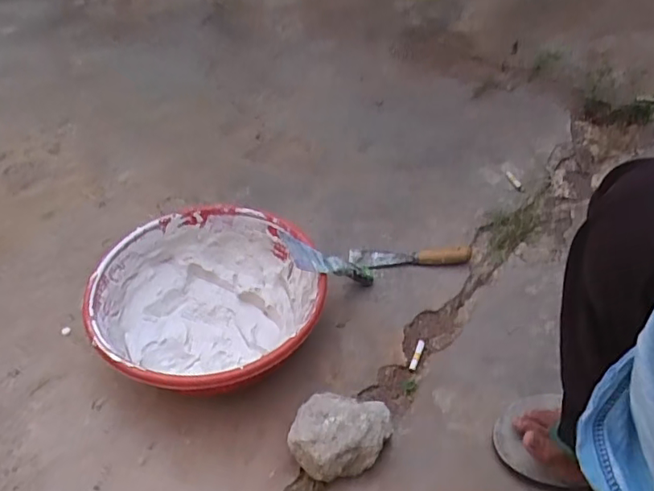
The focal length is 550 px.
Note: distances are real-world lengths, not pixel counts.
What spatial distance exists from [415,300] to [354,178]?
0.28m

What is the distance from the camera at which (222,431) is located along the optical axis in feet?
2.01

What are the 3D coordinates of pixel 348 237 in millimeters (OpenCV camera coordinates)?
(34, -12, 843)

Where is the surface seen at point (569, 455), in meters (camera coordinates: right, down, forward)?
(0.250, 0.216, 0.560)

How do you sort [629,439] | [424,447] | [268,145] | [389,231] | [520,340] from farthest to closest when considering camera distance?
[268,145], [389,231], [520,340], [424,447], [629,439]

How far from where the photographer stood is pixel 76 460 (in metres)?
0.59

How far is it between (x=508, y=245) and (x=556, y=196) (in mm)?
173

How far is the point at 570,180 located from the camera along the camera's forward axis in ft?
3.10

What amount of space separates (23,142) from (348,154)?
577mm

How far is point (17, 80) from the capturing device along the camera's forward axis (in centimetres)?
110.5

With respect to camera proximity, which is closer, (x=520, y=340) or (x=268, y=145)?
(x=520, y=340)

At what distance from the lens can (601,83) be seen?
1.12 meters

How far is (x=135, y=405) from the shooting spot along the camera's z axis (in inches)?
24.82

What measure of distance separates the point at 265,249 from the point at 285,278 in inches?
1.92

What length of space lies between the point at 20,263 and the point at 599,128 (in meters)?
1.04

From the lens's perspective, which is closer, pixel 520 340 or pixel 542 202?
pixel 520 340

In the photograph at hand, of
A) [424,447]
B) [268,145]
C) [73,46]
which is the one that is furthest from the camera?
[73,46]

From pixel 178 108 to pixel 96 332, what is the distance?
0.64 metres

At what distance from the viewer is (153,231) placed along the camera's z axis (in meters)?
0.71

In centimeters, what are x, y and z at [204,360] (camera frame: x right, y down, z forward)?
(-14.5, 13.7, 66.5)

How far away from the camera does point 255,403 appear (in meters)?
0.64

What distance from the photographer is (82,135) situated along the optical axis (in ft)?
3.49

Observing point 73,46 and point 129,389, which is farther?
point 73,46
